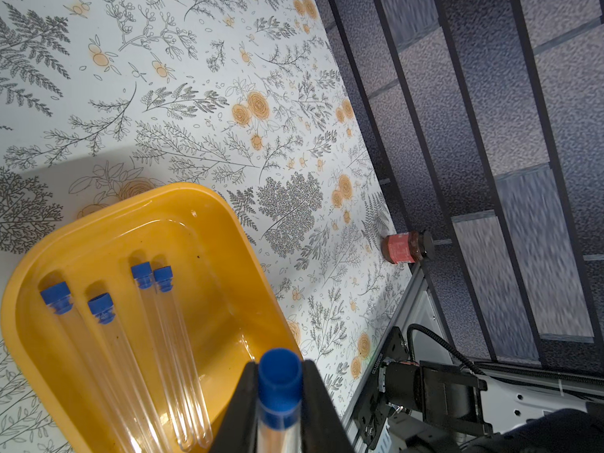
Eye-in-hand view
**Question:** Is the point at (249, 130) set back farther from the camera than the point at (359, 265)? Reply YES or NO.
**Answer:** NO.

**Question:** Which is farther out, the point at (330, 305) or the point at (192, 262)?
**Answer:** Between the point at (330, 305) and the point at (192, 262), the greater distance from the camera belongs to the point at (330, 305).

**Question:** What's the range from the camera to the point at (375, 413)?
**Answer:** In camera coordinates, the point at (375, 413) has a depth of 452 millimeters.

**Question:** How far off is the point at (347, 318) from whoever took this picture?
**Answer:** The point at (347, 318) lies at roughly 452 millimeters from the camera.

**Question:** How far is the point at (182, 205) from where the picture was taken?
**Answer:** Along the camera's viewing axis, the point at (182, 205) is 242 millimeters out.

